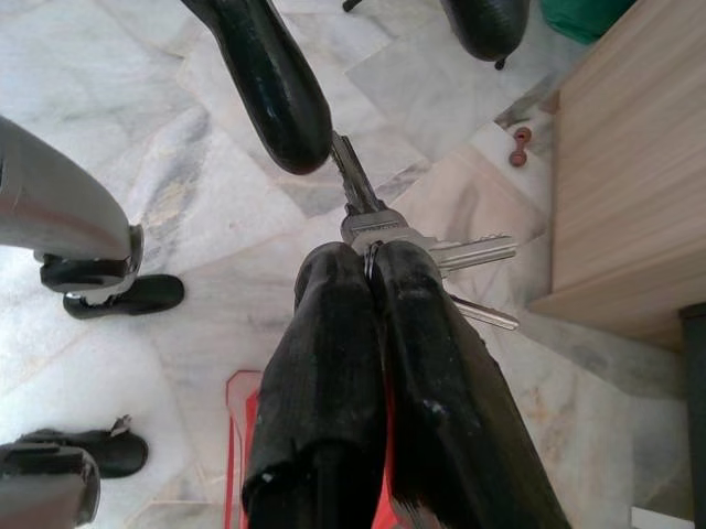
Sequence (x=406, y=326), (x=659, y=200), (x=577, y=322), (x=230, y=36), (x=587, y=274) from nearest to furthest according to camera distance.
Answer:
(x=406, y=326) < (x=230, y=36) < (x=659, y=200) < (x=587, y=274) < (x=577, y=322)

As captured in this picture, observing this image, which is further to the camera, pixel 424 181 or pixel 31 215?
pixel 424 181

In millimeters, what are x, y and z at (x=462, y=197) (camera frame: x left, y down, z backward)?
(-253, -144, -1005)

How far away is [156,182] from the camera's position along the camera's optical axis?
86.3 centimetres

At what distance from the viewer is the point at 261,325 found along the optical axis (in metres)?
0.815

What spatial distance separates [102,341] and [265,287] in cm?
28.8

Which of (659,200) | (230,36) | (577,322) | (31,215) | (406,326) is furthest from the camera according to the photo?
(577,322)

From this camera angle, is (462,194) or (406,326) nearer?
(406,326)

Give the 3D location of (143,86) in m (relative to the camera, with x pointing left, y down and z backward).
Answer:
(0.438, -0.369, -0.928)

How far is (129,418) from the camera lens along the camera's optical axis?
718 millimetres

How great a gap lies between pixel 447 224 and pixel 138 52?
76.9cm

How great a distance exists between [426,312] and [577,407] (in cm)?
100.7

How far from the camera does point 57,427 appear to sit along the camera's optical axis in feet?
2.269

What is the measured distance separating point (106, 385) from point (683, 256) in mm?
908

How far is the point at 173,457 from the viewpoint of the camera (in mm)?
715

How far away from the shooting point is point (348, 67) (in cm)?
105.6

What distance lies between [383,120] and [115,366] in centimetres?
74.6

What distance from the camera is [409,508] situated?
0.206 ft

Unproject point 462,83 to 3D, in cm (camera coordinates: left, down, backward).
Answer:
(-28.1, -45.1, -111.3)

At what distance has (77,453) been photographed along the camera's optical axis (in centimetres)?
39.1

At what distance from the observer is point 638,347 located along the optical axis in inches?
38.58

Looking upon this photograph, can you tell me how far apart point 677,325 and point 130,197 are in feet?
3.563

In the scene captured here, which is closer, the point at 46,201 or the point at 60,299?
the point at 46,201
